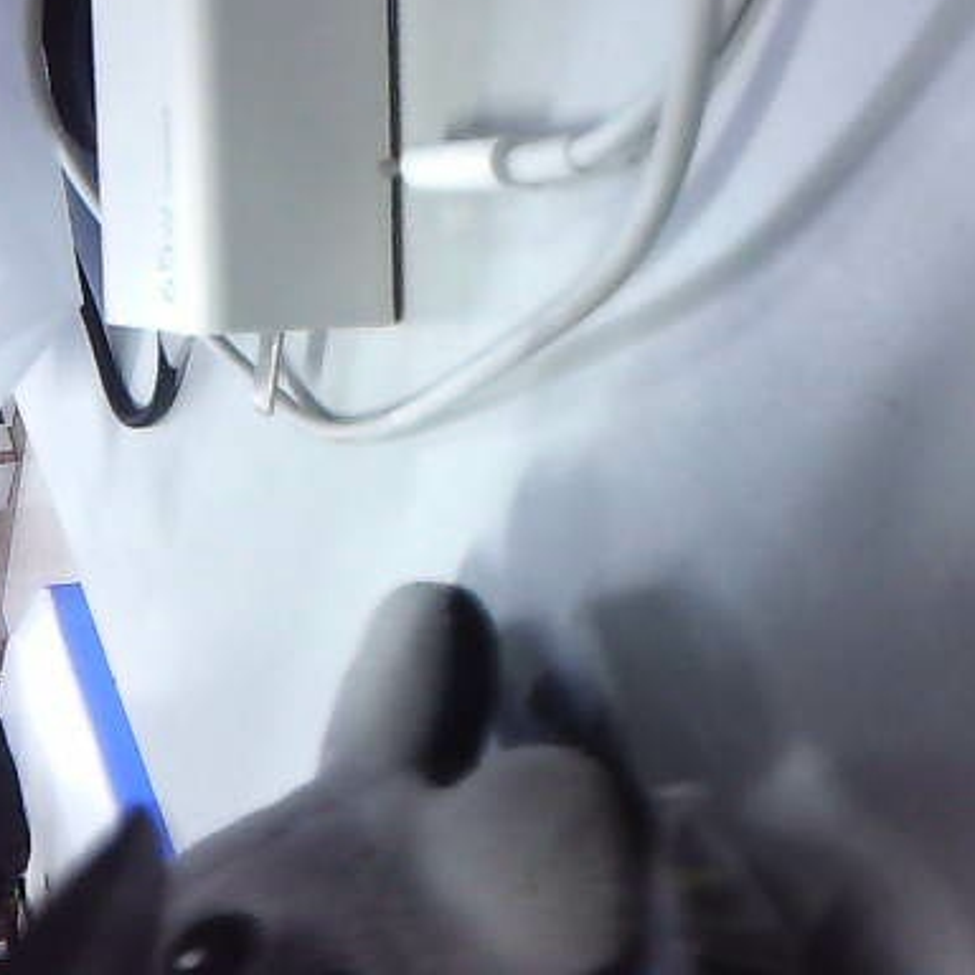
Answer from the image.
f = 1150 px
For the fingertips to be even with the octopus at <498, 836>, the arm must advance 0.7 cm.
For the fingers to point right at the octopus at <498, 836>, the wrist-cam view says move down.
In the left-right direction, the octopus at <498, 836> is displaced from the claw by 0.8 cm right.
